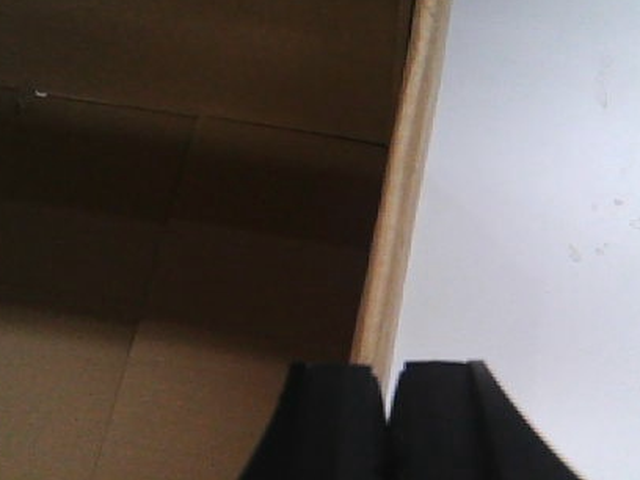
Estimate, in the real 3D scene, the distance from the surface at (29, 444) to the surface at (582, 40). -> 17.2 inches
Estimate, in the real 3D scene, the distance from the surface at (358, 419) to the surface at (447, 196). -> 16.3 inches
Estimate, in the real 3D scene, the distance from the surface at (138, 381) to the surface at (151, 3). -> 7.7 inches
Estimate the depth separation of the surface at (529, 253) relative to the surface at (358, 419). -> 15.3 inches
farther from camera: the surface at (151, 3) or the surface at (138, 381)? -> The surface at (138, 381)
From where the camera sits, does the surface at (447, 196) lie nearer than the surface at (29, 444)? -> No
